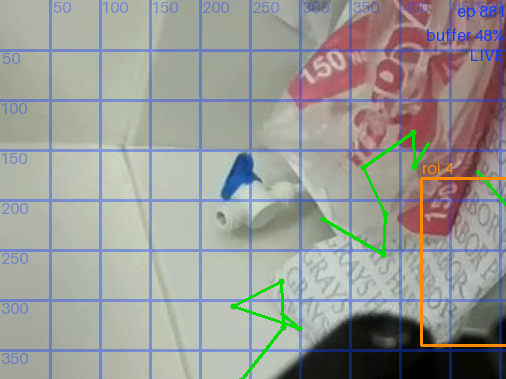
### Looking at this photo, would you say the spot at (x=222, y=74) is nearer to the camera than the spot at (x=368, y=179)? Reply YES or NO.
NO

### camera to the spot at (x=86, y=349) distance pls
About 65.0 centimeters

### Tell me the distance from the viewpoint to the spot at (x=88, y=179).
About 76.9 centimeters

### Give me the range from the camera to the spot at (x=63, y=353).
About 64.3 centimeters

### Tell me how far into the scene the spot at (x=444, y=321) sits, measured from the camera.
About 53.9 centimeters

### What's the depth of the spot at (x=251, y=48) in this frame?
About 76.6 centimeters

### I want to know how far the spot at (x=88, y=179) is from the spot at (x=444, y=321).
About 34.0 centimeters

